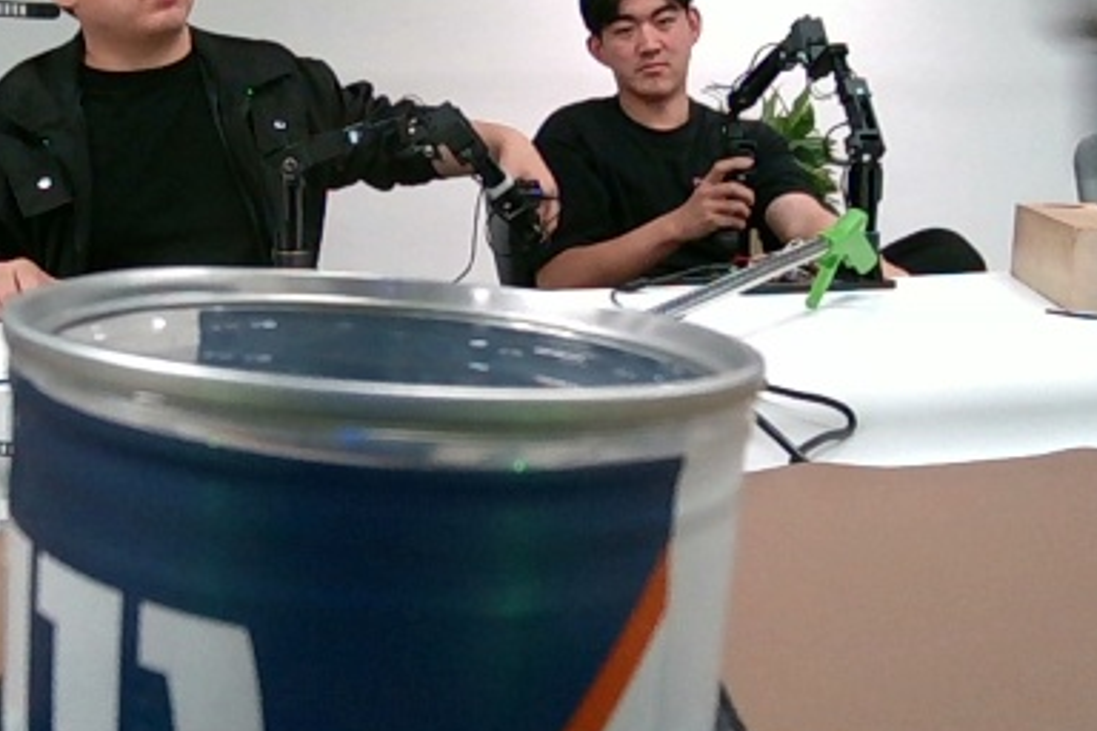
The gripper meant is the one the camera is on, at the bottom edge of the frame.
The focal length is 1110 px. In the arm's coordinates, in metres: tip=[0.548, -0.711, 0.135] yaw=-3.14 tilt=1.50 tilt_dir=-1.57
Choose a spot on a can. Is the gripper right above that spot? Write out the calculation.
Can: at (381, 606)
Spot straight below the gripper: (376, 718)
Offset right in the picture ≈ 0.006 m
Offset up in the picture ≈ -0.073 m, after correcting for the viewing angle (in raw pixels, the point is above the landing spot)
Picture right, in the arm's axes = (cos(yaw), sin(yaw)) = (cos(-3.14), sin(-3.14)) = (-1.000, -0.002)
Picture up, in the arm's axes = (-sin(yaw), cos(yaw)) = (0.002, -1.000)
Move = offset right × picture right + offset up × picture up = 0.006 × (-1.000, -0.002) + (-0.073) × (0.002, -1.000) = (-0.006, 0.073) m
Target = tip + move = (0.548, -0.711) + (-0.006, 0.073) = (0.542, -0.638) m
Length of the move = √((-0.006)² + 0.073²) = 0.073 m
Lined up (within 0.02 m)? 0.073 ≥ 0.02, so no
